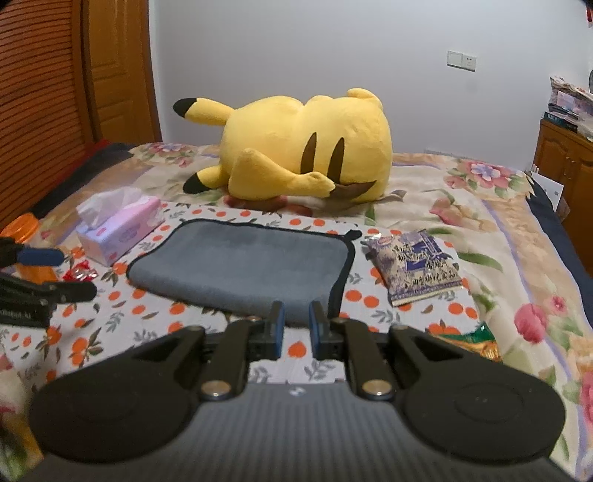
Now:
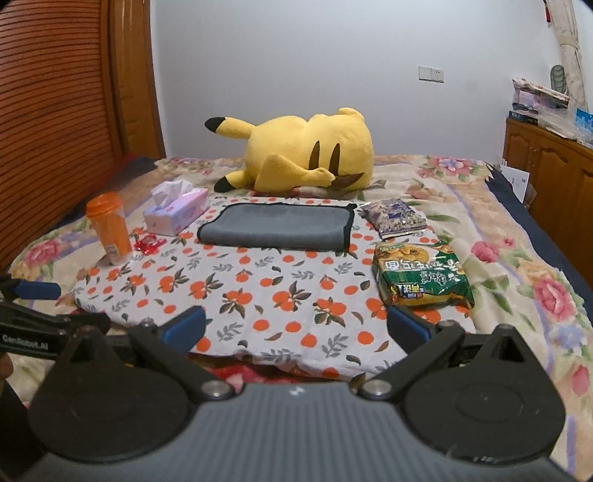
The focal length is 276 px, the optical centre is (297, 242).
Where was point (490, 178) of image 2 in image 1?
[531, 195]
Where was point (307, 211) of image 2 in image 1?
[286, 241]
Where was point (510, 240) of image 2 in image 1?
[560, 299]
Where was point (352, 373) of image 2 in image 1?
out of view
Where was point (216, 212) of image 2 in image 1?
[169, 230]
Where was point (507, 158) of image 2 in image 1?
[539, 165]
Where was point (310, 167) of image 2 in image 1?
[301, 169]
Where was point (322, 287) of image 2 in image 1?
hidden
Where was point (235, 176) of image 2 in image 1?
[208, 173]
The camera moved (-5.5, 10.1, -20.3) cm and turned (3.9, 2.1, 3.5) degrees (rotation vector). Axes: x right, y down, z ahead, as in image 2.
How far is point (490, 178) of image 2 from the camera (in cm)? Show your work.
In image 1: (531, 195)
Lens distortion: too large to triangulate
Depth by eye: about 83.1 cm
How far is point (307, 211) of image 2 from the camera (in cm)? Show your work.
In image 1: (286, 241)
Lens distortion: small
With the camera's turn undone = (286, 241) rotated by (-3.9, -2.1, -3.5) degrees = (276, 261)
Disparity in y = 261 - 211 = 50 px
Pixels from centre = 261 - 242 = 19 px
Depth = (focal length * move down - pixels from centre * move ahead) / disparity = (276 * 10.1 - 19 * (-20.3)) / 50 = (2787.6 - (-385.7)) / 50 = 3173.3 / 50 = 63.5 cm
